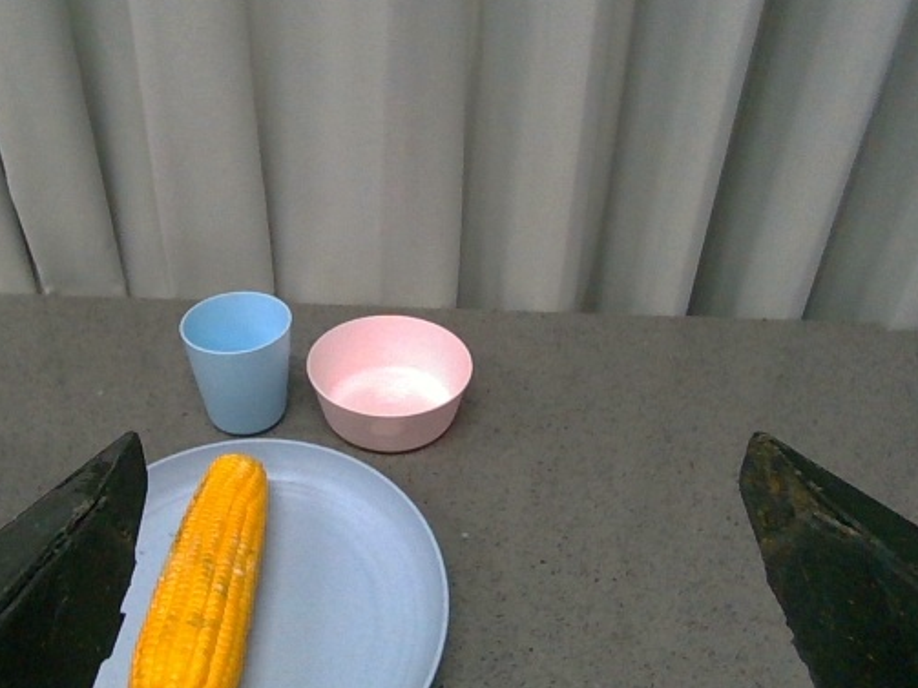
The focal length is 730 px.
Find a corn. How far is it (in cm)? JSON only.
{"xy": [201, 581], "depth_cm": 36.1}
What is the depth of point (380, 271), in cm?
66.6
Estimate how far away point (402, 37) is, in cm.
54.9
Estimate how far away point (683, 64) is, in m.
0.573
